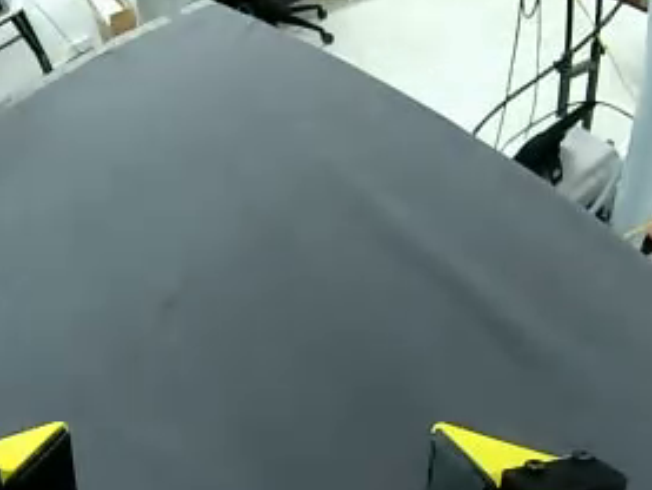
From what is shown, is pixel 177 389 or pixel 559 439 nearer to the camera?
pixel 559 439

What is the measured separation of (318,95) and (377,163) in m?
0.175

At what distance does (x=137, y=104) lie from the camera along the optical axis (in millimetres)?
727

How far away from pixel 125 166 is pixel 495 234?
0.457 metres

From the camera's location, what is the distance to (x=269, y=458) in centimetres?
31.4

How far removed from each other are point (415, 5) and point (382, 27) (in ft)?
1.209

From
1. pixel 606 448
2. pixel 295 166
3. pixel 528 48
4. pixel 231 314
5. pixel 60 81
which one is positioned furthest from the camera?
pixel 528 48

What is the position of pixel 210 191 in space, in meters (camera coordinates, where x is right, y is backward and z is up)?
(-0.125, -0.529, 0.058)

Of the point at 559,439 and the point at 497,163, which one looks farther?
the point at 497,163

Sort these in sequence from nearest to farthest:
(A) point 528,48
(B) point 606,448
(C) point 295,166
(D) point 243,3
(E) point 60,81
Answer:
(B) point 606,448
(C) point 295,166
(E) point 60,81
(A) point 528,48
(D) point 243,3

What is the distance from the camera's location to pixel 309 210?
480 mm

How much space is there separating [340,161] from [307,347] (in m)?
0.227

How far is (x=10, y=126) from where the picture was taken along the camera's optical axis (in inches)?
31.90

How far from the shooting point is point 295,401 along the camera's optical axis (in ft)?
1.124

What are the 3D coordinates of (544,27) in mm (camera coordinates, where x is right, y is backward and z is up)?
(1224, -2335, 1157)

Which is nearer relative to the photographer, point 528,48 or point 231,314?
point 231,314

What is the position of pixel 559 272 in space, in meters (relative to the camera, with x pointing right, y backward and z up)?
(0.193, -0.377, -0.022)

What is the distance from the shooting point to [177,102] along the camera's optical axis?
698 mm

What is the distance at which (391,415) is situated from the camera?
12.71 inches

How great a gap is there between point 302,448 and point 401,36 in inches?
98.48

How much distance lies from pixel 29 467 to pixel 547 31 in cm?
280.4

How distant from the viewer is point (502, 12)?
8.274ft

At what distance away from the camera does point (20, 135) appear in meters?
0.768
